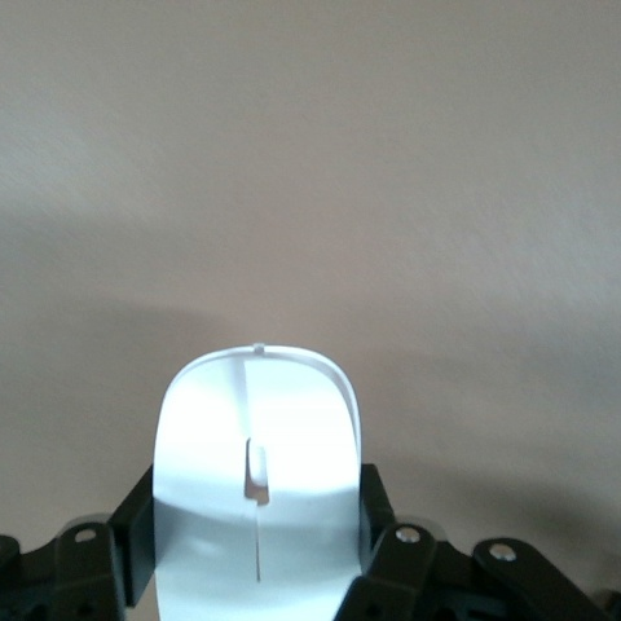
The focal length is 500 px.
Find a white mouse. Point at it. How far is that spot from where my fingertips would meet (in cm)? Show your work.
Where the fingertips would meet: at (262, 505), depth: about 16.4 cm
White mouse: at (259, 440), depth: about 12.8 cm
Ahead = object depth - fingertip depth = 12.8 - 16.4 = -3.6 cm
Right of the fingertips: about 0.2 cm
Down from the fingertips: about -3.1 cm
Total distance = sqrt(ahead^2 + right^2 + down^2) = sqrt((-3.6)^2 + 0.2^2 + (-3.1)^2) = 4.8 cm
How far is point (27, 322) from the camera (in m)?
0.234
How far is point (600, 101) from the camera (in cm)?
22.3
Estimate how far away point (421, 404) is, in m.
0.240
